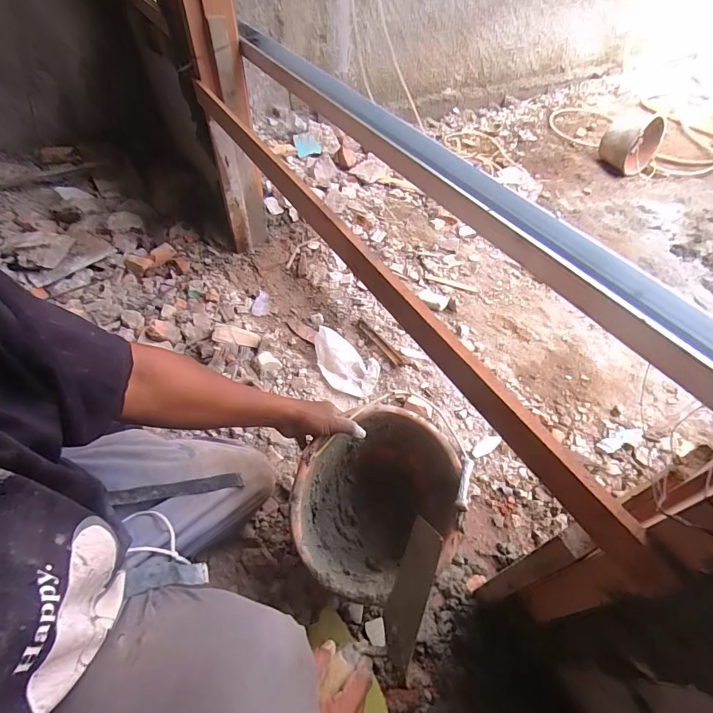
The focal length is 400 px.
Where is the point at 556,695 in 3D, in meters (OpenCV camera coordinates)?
(0.288, 0.488, 0.574)

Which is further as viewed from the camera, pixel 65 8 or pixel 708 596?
pixel 65 8

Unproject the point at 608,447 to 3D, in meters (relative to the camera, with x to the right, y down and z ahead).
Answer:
(0.584, 0.213, 0.931)

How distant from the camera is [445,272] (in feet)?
4.232

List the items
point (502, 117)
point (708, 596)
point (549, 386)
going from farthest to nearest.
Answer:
point (502, 117) → point (549, 386) → point (708, 596)

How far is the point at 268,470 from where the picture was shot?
0.756 metres

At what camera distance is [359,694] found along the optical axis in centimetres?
40.5

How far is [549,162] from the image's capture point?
2084mm

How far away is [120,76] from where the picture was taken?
4.483 ft

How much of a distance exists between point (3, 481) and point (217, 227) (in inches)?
45.12

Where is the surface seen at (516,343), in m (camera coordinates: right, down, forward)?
(0.440, -0.035, 1.101)

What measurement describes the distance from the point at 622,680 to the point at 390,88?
8.170ft

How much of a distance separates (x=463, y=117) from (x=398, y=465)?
235.0cm

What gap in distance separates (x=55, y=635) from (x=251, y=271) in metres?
1.114

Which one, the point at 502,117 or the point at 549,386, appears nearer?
the point at 549,386

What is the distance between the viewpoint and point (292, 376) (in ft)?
3.293

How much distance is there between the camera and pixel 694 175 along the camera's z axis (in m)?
1.955

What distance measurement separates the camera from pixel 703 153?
203.7cm

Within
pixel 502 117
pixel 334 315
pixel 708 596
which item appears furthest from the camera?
pixel 502 117

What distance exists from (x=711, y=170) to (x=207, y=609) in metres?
2.698

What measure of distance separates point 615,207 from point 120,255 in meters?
2.041

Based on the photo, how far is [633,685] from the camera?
0.458 metres

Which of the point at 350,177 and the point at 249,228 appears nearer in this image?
the point at 249,228
